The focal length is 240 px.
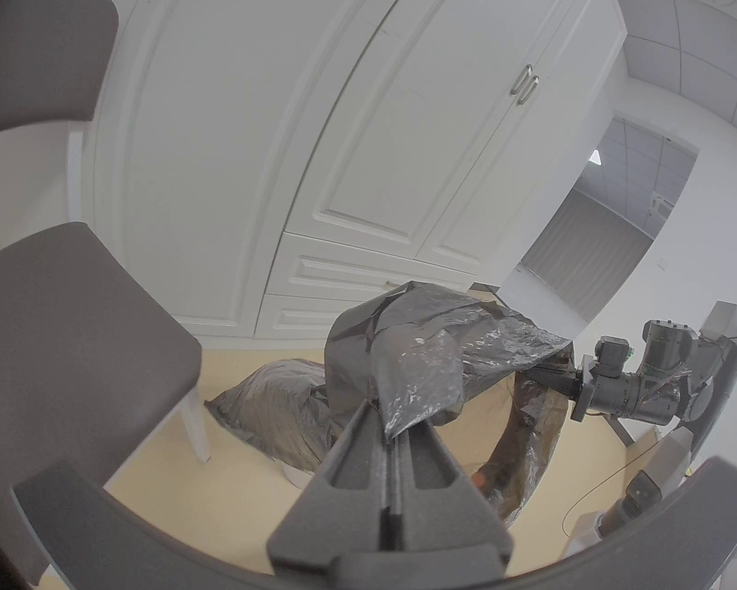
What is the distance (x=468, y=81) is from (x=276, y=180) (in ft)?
1.547

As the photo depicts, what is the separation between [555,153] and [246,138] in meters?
0.965

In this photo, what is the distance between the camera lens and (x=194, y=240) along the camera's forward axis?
1.383ft

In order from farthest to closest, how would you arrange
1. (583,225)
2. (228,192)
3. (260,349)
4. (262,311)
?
1. (583,225)
2. (260,349)
3. (262,311)
4. (228,192)

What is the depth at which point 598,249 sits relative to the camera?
12.779ft

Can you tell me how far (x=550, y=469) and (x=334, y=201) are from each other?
1449 millimetres

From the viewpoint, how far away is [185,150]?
304 millimetres

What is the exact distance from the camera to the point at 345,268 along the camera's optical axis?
0.636 metres

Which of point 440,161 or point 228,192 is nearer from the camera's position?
point 228,192

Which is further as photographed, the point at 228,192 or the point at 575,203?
the point at 575,203

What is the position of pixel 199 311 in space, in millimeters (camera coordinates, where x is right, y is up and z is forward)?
(-433, -47, 543)

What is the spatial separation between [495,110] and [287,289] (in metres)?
0.716

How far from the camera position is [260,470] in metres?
0.483

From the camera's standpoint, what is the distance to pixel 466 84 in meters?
0.378

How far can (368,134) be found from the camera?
409 millimetres

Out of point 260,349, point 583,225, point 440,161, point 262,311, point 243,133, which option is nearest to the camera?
point 243,133

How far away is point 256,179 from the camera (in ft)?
1.293

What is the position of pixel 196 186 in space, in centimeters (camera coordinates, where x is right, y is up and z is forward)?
(-31.9, 19.0, 35.4)

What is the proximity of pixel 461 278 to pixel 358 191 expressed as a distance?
0.602 metres

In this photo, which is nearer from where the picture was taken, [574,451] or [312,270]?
[312,270]

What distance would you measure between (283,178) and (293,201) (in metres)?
0.056

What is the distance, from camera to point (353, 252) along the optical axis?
24.04 inches

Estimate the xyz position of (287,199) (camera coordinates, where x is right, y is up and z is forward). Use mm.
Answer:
(-167, 190, 445)
